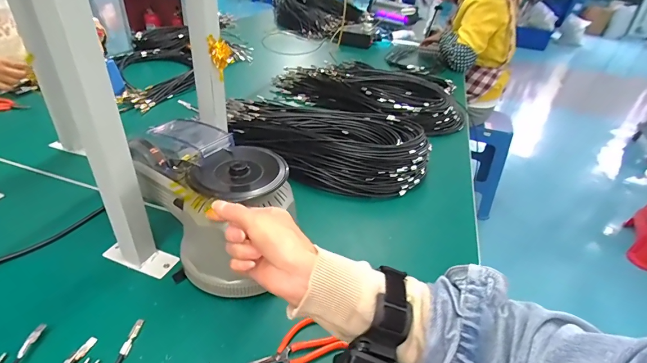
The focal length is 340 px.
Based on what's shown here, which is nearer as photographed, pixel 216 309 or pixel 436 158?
pixel 216 309

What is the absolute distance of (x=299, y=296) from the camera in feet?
0.982

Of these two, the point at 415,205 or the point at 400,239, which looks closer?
the point at 415,205

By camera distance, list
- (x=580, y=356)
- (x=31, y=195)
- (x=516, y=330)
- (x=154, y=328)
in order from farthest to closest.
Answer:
(x=31, y=195) > (x=154, y=328) > (x=516, y=330) > (x=580, y=356)

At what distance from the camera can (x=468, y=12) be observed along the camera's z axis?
153.2cm

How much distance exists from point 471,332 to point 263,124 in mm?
563

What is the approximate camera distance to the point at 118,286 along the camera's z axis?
1.414ft

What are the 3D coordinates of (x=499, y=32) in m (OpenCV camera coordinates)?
(0.751, -0.634, 1.449)

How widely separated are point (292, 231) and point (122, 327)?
243 millimetres

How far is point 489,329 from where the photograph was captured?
0.966ft

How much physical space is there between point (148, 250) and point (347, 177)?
1.110ft

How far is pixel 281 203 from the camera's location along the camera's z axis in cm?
41.4

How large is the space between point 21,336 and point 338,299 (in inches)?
13.77

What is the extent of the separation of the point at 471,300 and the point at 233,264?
0.224 m

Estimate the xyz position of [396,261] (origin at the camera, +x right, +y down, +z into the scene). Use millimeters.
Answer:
(317, 343, 1469)

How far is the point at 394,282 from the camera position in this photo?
0.313m

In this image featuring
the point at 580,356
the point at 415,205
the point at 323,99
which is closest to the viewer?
the point at 580,356

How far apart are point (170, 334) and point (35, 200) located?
1.162 ft

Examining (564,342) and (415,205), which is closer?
(564,342)

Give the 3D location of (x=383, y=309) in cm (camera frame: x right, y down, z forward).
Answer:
(5.2, 11.1, 29.5)

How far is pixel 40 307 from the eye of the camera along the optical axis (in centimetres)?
40.0

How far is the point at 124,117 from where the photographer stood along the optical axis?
0.824 meters

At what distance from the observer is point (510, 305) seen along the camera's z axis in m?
0.316
